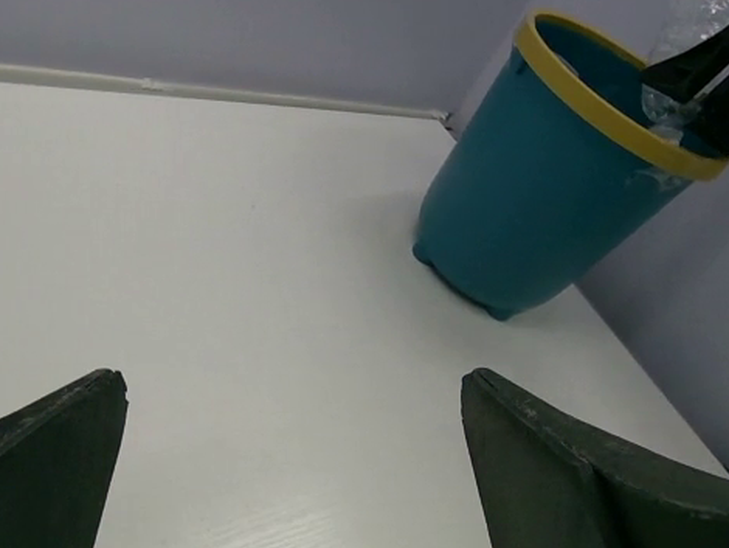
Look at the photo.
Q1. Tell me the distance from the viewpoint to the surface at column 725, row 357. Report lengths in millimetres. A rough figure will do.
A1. Approx. 799 mm.

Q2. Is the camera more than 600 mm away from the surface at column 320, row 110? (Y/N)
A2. Y.

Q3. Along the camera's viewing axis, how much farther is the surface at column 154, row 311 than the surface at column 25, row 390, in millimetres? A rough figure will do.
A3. Approx. 99 mm.

